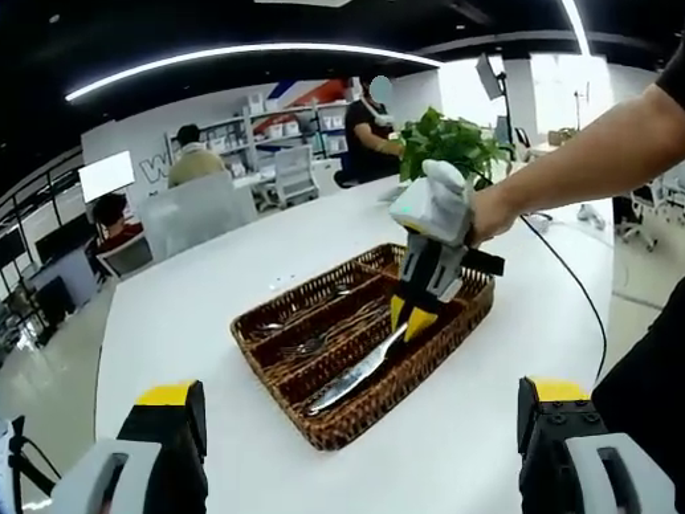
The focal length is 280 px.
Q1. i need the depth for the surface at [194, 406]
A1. 8.7 cm.

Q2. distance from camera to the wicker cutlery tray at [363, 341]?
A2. Somewhere near 35.2 cm.

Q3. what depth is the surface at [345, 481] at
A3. 20.4 cm.

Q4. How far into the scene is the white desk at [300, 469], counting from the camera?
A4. 22.1 cm from the camera.

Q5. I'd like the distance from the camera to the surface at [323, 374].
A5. That's 32.1 cm.

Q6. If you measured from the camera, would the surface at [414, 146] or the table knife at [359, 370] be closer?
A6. The table knife at [359, 370] is the nearer one.

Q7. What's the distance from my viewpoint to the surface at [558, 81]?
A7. Somewhere near 283.4 cm.

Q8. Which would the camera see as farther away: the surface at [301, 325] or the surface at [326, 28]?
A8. The surface at [326, 28], by depth.

